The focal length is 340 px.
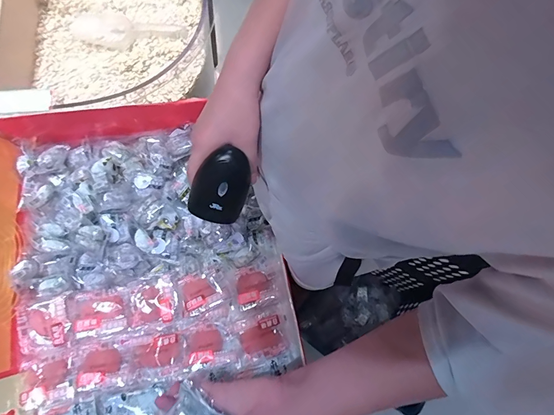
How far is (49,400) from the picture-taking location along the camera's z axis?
0.490 m

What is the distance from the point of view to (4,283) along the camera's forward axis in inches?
20.28

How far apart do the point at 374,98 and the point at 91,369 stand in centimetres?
54.4

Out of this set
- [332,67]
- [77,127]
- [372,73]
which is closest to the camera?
[372,73]

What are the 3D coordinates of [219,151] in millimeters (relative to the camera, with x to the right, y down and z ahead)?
(-64, -63, 381)

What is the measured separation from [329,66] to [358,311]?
120.1 centimetres

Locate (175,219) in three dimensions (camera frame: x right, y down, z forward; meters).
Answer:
(-0.177, 0.020, 0.593)

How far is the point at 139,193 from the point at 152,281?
0.152 m

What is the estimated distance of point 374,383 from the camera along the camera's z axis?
1.176 feet

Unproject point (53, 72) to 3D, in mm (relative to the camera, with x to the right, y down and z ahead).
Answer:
(-474, -285, 723)

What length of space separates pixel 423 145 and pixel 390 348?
0.852 ft

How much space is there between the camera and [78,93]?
0.725 m

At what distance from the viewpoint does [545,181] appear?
165 mm

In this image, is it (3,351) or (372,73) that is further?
(3,351)

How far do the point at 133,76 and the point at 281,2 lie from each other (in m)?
0.499

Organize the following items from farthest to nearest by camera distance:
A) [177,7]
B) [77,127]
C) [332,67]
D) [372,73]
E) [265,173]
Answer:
[177,7], [77,127], [265,173], [332,67], [372,73]

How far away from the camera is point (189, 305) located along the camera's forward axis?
0.554 metres

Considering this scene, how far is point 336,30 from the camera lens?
0.253m

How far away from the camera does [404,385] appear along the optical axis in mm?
355

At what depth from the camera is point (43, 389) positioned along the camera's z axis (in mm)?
488

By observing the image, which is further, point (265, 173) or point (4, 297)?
point (4, 297)

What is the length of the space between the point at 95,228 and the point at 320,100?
0.436m

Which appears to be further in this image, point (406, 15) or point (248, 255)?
point (248, 255)
